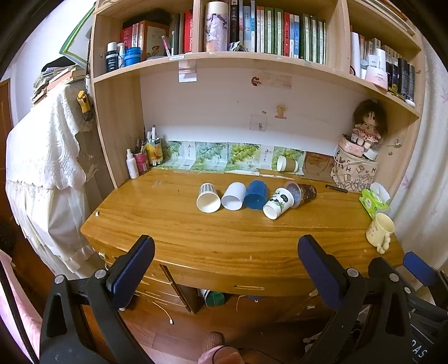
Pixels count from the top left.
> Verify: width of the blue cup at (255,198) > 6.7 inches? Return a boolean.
false
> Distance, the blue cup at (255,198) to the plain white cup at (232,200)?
approximately 2.9 inches
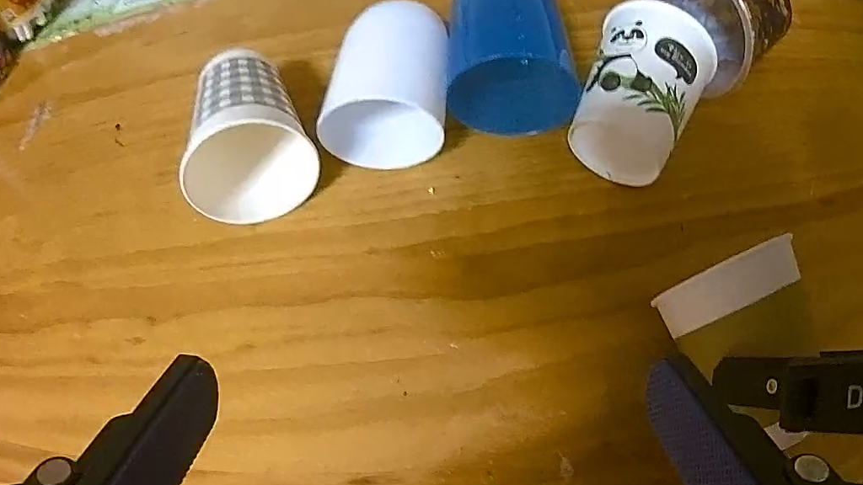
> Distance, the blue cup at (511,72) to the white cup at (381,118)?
approximately 2.9 inches
